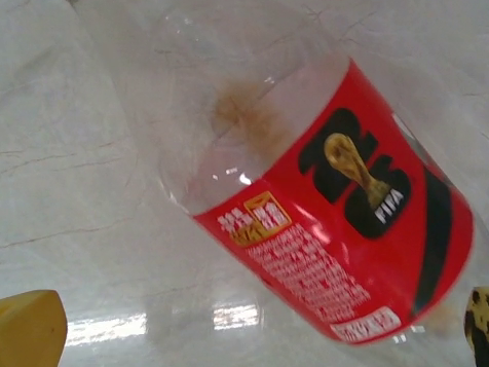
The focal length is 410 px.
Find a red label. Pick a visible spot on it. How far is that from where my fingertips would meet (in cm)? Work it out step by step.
Where the fingertips would meet: pixel (264, 310), depth ~ 9.3 cm
Red label: pixel (355, 229), depth ~ 10.4 cm
Forward = object depth - fingertip depth = 10.4 - 9.3 = 1.1 cm
Right of the fingertips ~ 2.4 cm
Down from the fingertips ~ -1.7 cm
Total distance = sqrt(forward**2 + right**2 + down**2) = sqrt(1.1**2 + 2.4**2 + (-1.7)**2) = 3.1 cm
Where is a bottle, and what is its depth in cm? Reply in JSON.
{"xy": [261, 129], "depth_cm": 10.2}
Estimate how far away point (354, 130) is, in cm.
10.3
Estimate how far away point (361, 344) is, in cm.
12.1
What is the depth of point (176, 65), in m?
0.153
